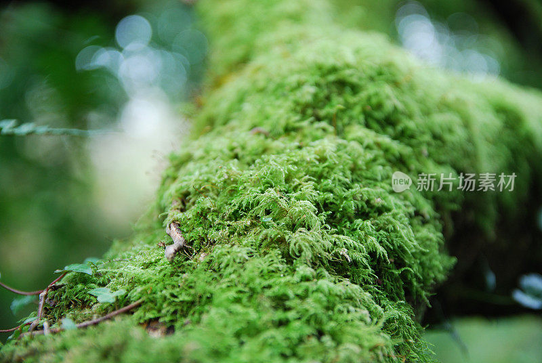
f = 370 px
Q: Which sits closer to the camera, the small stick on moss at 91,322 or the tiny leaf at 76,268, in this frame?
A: small stick on moss
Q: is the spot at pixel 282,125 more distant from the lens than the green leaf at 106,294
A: yes
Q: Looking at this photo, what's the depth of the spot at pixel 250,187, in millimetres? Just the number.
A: 285
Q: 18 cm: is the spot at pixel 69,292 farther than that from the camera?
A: yes
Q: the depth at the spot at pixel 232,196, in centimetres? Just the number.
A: 28.8
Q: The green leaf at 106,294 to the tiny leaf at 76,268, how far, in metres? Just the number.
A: 0.041
